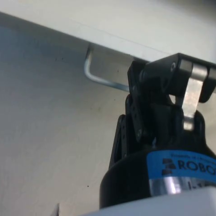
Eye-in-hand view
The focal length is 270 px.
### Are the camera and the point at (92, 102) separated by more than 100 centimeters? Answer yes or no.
No

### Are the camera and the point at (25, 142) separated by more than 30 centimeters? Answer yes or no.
Yes

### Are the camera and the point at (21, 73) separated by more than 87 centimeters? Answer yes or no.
No

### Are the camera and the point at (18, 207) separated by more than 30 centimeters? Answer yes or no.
Yes

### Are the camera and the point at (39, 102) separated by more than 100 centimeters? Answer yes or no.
No

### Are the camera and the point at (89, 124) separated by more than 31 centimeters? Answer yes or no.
Yes

